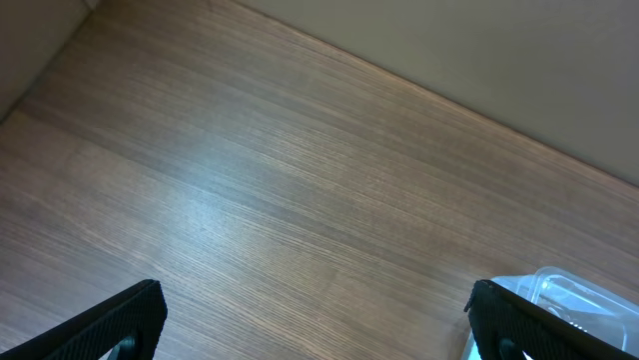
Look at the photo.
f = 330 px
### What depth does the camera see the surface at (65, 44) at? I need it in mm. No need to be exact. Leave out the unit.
451

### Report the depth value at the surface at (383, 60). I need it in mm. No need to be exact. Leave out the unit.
457

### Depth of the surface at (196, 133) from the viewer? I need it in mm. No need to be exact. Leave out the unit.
430

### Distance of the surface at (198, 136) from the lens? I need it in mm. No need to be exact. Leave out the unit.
429

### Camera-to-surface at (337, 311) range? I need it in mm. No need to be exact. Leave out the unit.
385

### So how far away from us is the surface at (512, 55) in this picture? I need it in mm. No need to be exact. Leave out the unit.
351

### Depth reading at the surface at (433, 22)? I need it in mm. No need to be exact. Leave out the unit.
361

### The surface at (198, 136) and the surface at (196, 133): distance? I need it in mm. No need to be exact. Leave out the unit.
5

